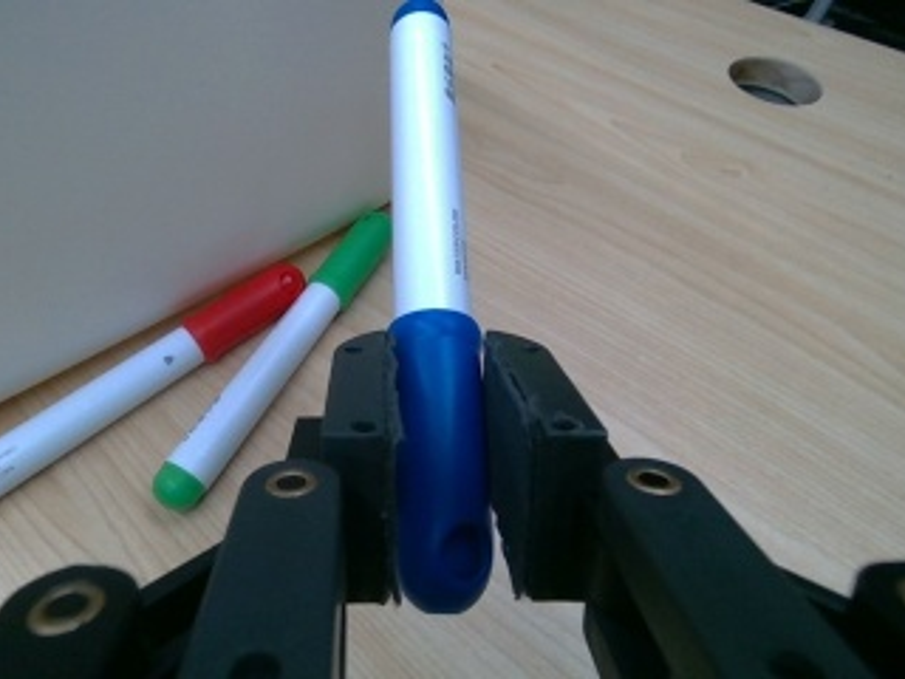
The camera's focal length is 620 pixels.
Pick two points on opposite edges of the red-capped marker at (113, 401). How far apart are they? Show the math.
True size ~ 1.4 cm
Edge pixels: (98, 377), (122, 415)
Size in the image = sqrt((122 - 98)**2 + (415 - 377)**2) = 45 px
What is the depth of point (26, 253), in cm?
16.0
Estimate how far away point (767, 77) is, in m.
0.35
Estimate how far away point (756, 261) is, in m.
0.26
